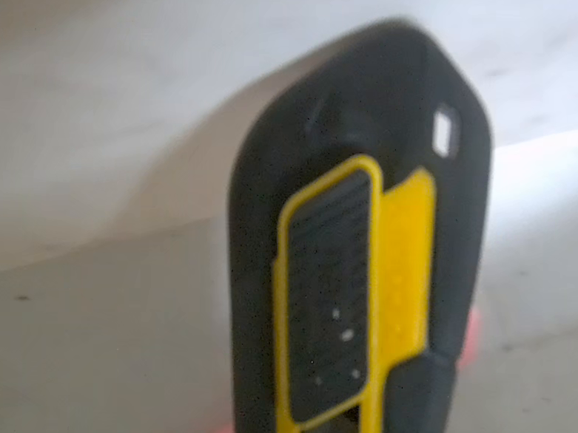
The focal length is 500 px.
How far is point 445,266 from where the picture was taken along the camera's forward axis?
0.07 metres

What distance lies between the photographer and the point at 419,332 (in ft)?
0.22

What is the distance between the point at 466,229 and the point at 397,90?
19mm

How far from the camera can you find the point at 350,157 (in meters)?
0.07

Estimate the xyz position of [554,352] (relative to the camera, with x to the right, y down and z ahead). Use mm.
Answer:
(82, 39, 143)

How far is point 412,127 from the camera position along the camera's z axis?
0.06 m

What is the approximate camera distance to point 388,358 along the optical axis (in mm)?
66

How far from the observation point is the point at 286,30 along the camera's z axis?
0.07 meters

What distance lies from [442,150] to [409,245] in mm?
12

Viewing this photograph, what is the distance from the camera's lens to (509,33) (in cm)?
6.7

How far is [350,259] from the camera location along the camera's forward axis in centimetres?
6.6

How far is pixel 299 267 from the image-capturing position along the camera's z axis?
0.07 meters

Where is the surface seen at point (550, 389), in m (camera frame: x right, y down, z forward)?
(0.082, 0.050, 0.143)

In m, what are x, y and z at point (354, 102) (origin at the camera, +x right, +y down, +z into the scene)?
(0.009, -0.013, 0.066)
